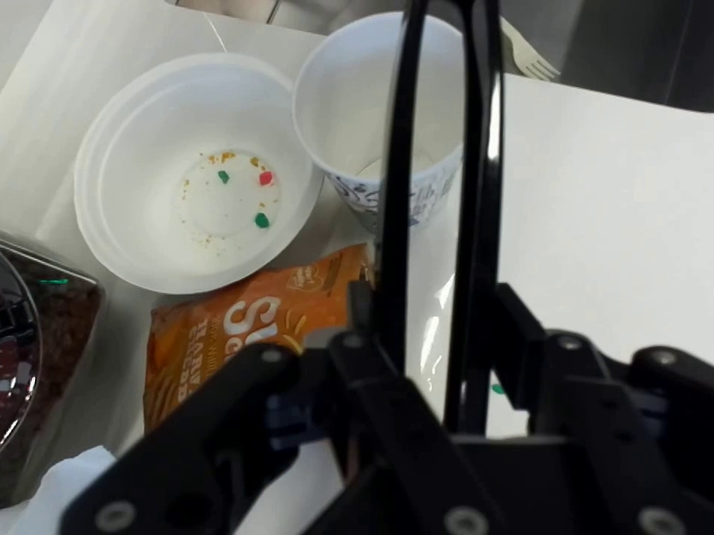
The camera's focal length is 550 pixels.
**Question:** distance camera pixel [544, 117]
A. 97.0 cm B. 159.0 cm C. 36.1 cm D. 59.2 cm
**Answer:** C

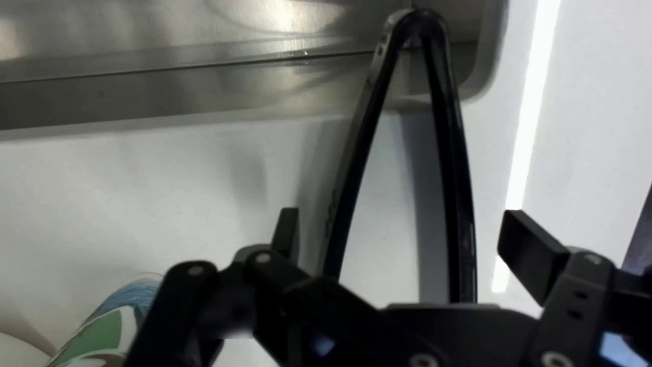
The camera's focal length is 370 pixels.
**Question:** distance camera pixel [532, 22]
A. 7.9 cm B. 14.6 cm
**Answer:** B

